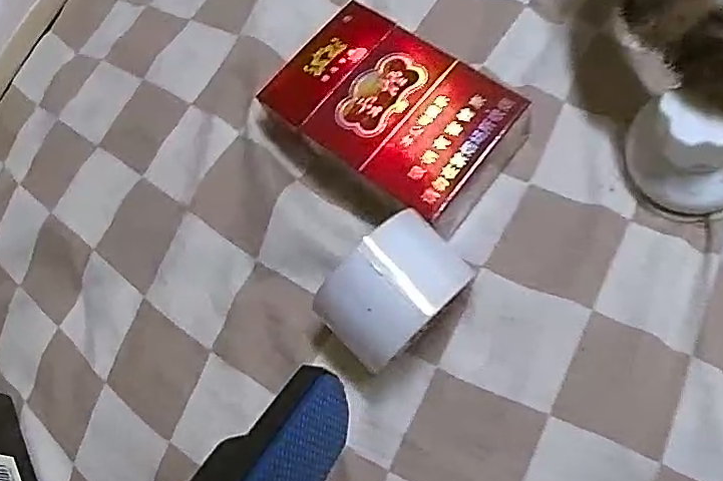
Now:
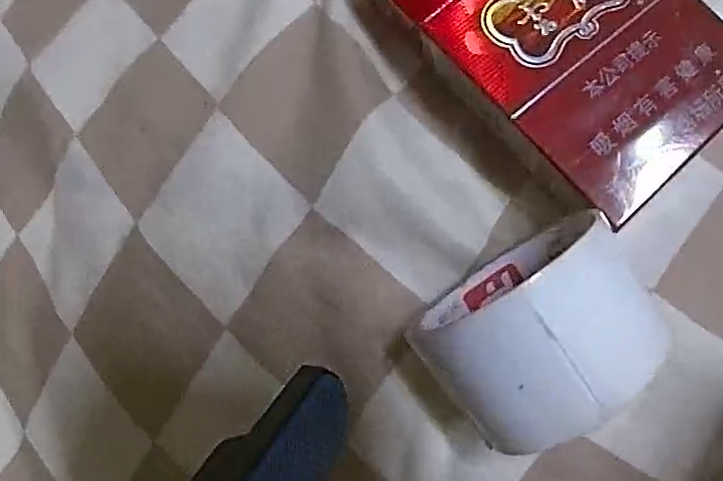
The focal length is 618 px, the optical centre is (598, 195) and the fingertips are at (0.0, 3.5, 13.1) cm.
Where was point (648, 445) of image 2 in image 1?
[502, 378]
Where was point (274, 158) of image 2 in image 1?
[228, 235]
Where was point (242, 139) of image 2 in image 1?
[206, 227]
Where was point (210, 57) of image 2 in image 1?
[177, 181]
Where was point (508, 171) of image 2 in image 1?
[375, 211]
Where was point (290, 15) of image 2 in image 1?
[225, 143]
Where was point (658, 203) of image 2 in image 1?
[476, 209]
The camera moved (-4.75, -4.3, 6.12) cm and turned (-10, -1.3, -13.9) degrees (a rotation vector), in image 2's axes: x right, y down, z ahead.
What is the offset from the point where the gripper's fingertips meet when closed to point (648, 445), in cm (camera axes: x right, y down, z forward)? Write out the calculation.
Match in image 1: (502, 378)
Lens distortion: noticeable, but triangulation still works here
Corrected for the turn = (502, 378) rotated by (10, 1.3, 13.9) degrees = (492, 241)
Disparity in y = 241 − 445 = -204 px
Pixels from centre = 241 − 195 = 46 px
Depth = (focal length × move down − pixels from centre × move ahead) ÷ disparity = (618 × (-4.3) − 46 × 6.12) ÷ (-204) = (-2657.4 − 281.52) ÷ (-204) = -2938.92 ÷ (-204) = 14.4 cm
Right of the camera ≈ 1.2 cm
Down from the camera ≈ 6.2 cm
Offset = (right, down, depth) − fingertips = (1.2, 6.2, 14.4) − (0.0, 3.5, 13.1) = (1.2, 2.7, 1.3) cm
Between the fingers? no
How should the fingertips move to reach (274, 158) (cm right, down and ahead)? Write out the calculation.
Match in image 1: (228, 235)
Lens distortion: noticeable, but triangulation still works here
Corrected for the turn = (228, 235) rotated by (10, 1.3, 13.9) degrees = (255, 39)
Disparity in y = 39 − 158 = -119 px
Pixels from centre = 39 − 195 = -156 px
Depth = (focal length × move down − pixels from centre × move ahead) ÷ disparity = (618 × (-4.3) − (-156) × 6.12) ÷ (-119) = (-2657.4 − (-954.72)) ÷ (-119) = -1702.68 ÷ (-119) = 14.3 cm
Right of the camera ≈ -8.3 cm
Down from the camera ≈ -0.9 cm
Offset = (right, down, depth) − fingertips = (-8.3, -0.9, 14.3) − (0.0, 3.5, 13.1) = (-8.3, -4.4, 1.2) cm
Between the fingers? no
